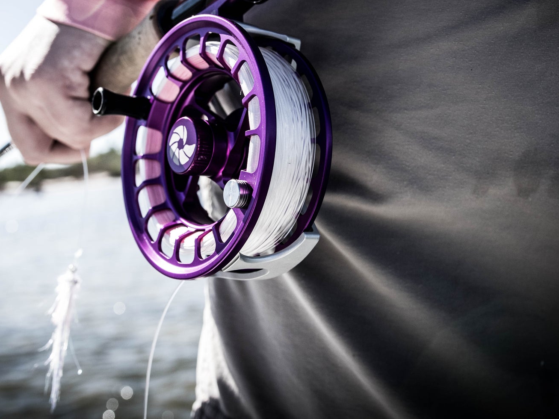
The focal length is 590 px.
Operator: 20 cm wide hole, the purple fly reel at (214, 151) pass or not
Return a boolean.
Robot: True
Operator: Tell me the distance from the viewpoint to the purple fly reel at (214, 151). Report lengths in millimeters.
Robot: 259 mm from the camera.
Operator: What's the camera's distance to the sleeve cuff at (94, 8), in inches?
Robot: 12.9 in or so.
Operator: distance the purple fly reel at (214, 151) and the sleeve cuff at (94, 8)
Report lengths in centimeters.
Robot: The distance is about 12.3 cm.
